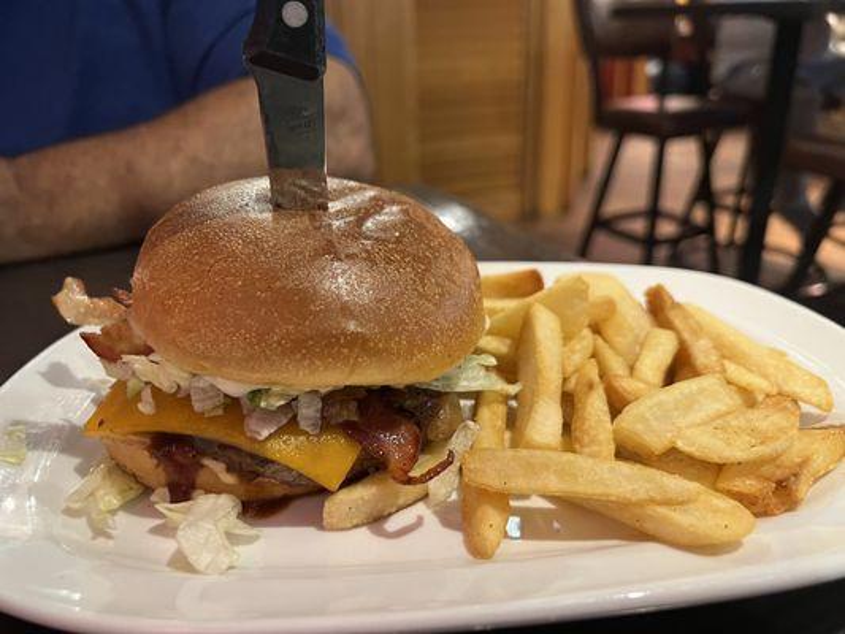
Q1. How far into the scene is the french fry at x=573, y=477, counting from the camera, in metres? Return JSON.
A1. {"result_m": 0.328}

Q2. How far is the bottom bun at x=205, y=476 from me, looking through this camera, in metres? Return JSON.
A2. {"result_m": 0.354}

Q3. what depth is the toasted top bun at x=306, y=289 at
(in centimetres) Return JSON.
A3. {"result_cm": 33.6}

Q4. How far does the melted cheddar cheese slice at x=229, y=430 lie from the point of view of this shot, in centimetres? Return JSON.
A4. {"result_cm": 34.7}

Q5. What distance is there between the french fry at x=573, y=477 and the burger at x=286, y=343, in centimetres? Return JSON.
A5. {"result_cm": 9.2}

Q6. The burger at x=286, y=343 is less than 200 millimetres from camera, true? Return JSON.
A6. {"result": false}

